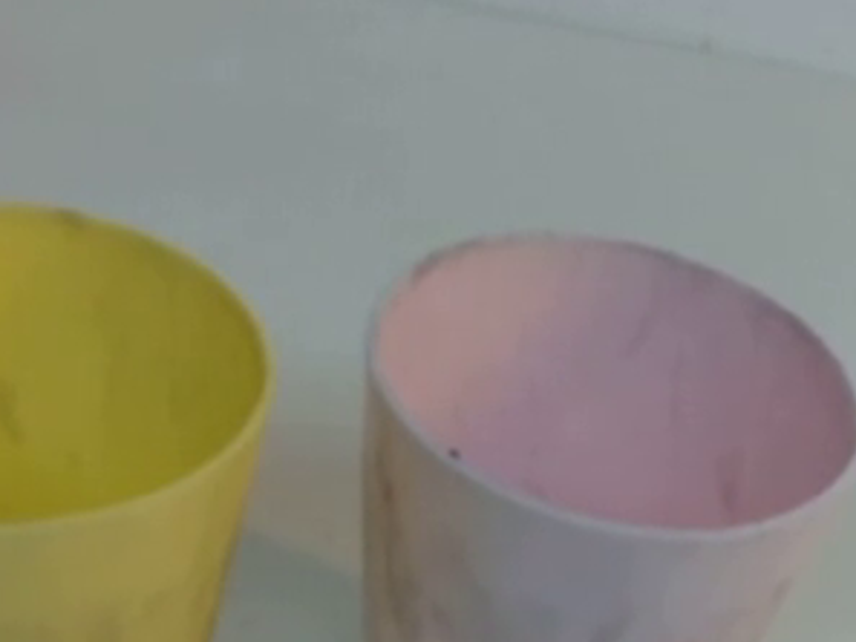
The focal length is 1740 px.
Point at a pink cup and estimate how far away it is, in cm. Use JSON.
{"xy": [612, 441], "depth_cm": 31.6}
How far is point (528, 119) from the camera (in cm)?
52.1
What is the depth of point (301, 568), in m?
0.348
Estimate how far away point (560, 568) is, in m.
0.247
